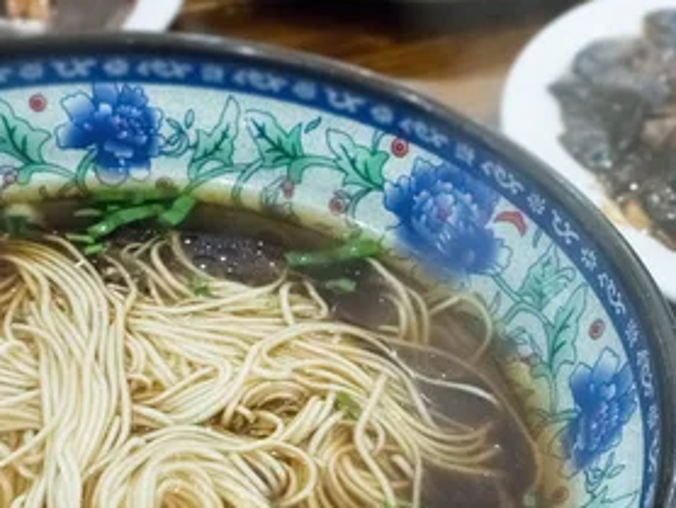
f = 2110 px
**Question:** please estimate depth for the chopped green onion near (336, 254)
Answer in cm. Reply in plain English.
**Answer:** The distance from the camera to the chopped green onion near (336, 254) is 44.0 cm.

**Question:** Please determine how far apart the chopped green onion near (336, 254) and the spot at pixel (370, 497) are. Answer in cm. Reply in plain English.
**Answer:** Taking depth into account, the chopped green onion near (336, 254) and the spot at pixel (370, 497) are 6.7 cm apart.

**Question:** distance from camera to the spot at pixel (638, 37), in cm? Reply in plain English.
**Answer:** The spot at pixel (638, 37) sits 54.9 cm from the camera.

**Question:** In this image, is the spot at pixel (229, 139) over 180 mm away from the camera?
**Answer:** yes

